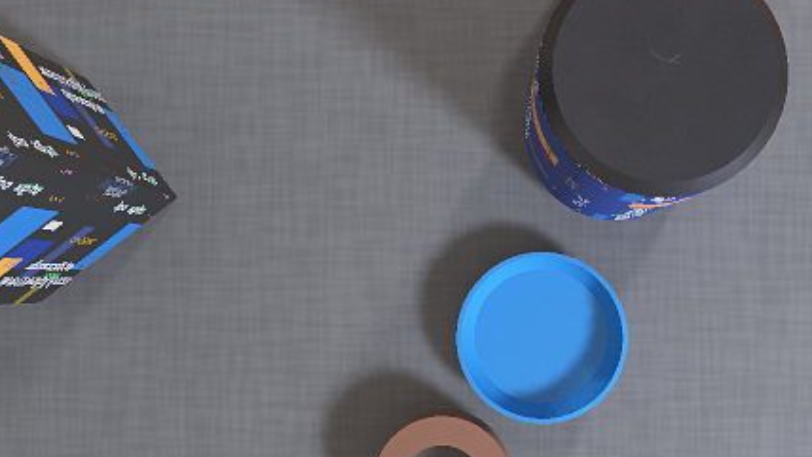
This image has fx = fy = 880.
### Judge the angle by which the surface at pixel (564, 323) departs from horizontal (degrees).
Approximately 0 deg.

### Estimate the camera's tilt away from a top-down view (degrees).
Approximately 7 deg.

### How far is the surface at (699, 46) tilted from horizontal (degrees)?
Approximately 0 deg.

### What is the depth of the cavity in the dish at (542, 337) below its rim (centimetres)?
Approximately 1.0 cm.

